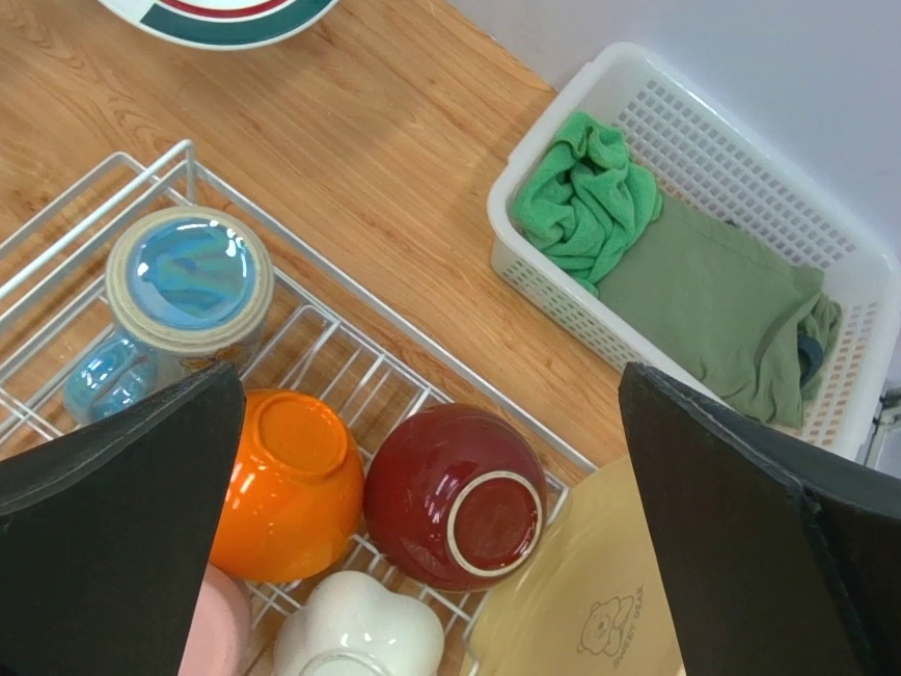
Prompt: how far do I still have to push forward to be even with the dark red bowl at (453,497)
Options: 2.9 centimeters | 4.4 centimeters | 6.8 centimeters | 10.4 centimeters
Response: 6.8 centimeters

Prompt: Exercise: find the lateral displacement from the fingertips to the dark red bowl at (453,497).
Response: right: 1.0 centimeters

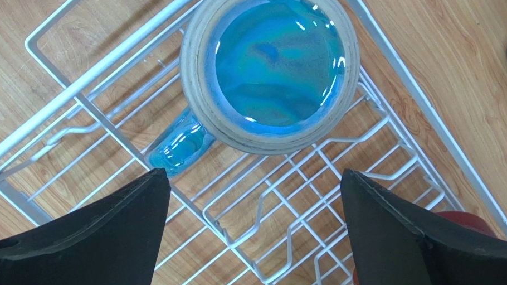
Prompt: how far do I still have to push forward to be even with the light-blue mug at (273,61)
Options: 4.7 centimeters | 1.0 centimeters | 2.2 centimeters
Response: 4.7 centimeters

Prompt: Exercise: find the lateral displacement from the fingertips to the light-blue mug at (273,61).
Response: right: 0.8 centimeters

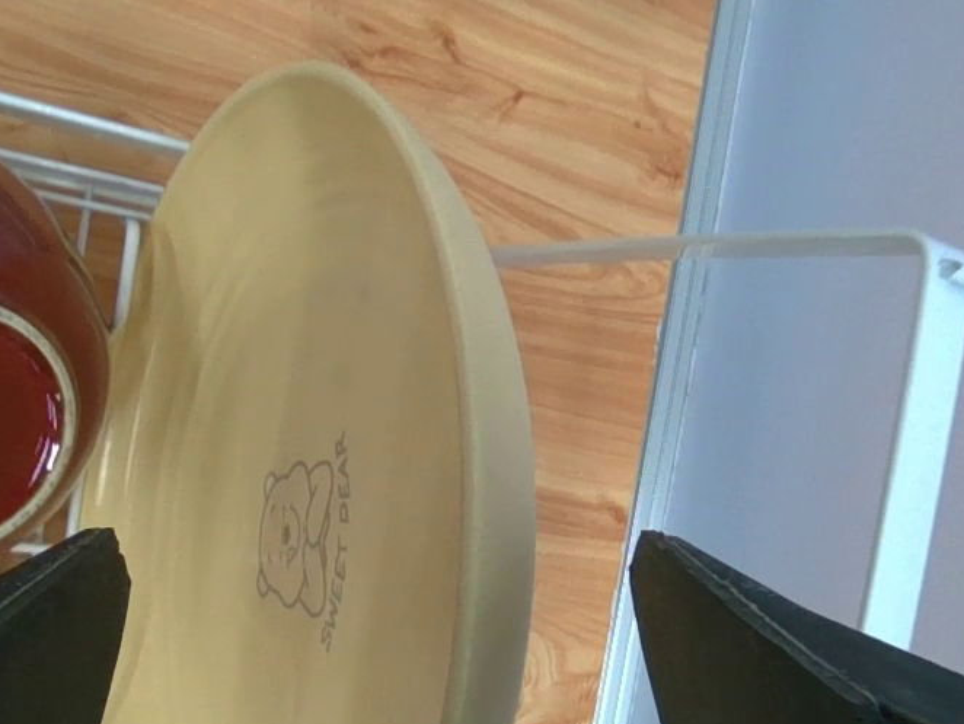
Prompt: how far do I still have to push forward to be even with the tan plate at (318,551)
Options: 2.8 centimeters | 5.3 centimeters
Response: 2.8 centimeters

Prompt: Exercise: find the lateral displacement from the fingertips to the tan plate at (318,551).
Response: left: 1.4 centimeters

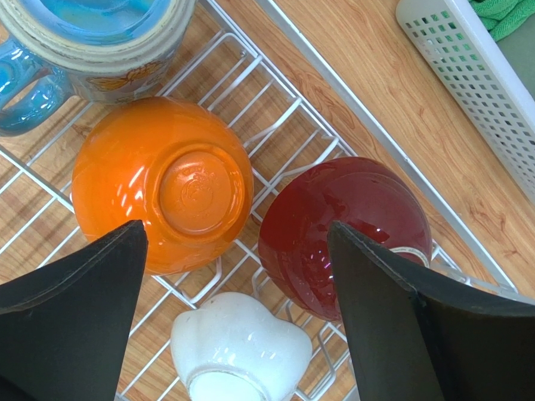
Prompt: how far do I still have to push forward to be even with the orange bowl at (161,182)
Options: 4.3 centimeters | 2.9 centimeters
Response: 4.3 centimeters

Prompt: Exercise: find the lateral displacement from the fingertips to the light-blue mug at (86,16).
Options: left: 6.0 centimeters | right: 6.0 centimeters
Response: left: 6.0 centimeters

